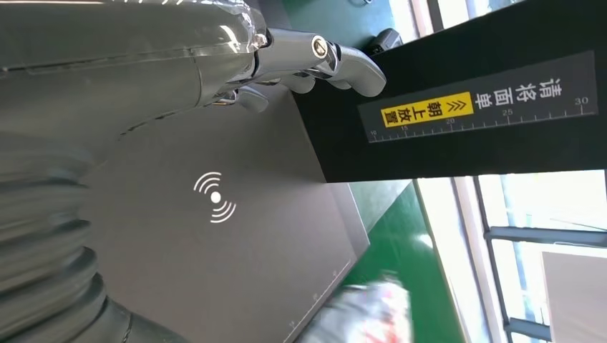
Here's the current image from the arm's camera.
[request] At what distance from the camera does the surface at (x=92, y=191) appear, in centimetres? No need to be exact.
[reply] 19cm
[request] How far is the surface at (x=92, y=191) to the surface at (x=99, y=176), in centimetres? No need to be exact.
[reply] 1cm
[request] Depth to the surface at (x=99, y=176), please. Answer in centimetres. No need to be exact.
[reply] 20cm
